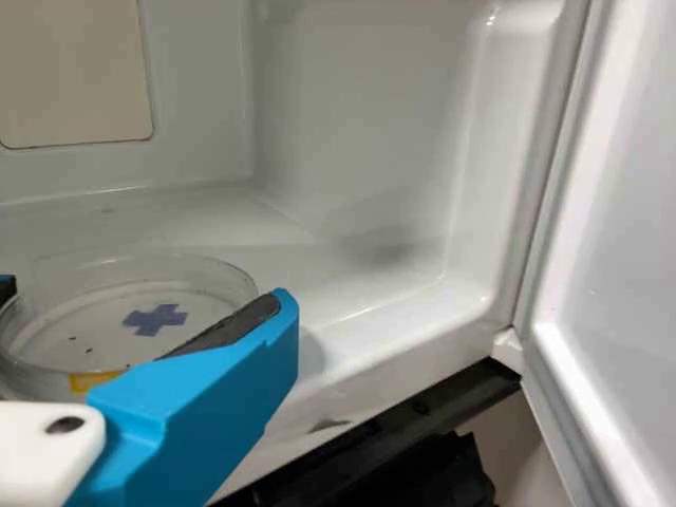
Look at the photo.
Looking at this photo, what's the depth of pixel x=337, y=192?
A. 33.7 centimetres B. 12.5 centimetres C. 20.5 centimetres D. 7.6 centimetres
A
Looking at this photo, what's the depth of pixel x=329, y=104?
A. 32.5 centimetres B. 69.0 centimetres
A
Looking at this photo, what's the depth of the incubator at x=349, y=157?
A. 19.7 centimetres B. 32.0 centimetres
B
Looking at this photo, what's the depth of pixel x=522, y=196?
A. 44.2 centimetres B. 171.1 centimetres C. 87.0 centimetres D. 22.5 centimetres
D
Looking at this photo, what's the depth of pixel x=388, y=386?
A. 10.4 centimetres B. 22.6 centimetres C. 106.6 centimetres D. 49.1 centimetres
B
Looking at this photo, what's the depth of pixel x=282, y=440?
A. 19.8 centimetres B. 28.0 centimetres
A
